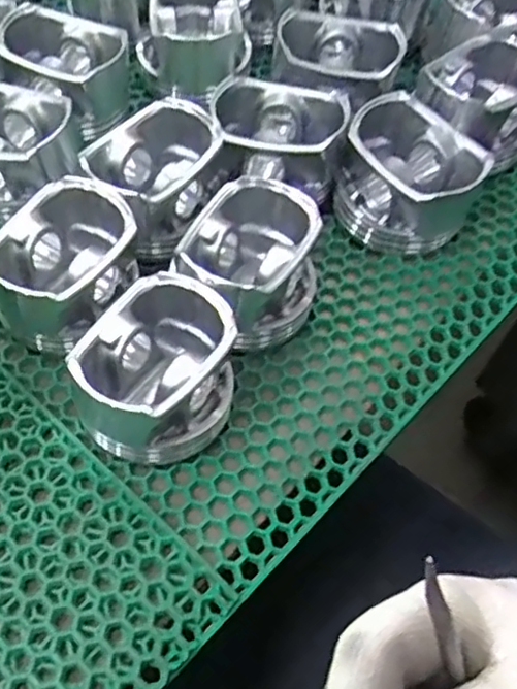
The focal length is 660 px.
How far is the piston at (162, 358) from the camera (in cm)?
30.9
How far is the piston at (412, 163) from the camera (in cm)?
37.6
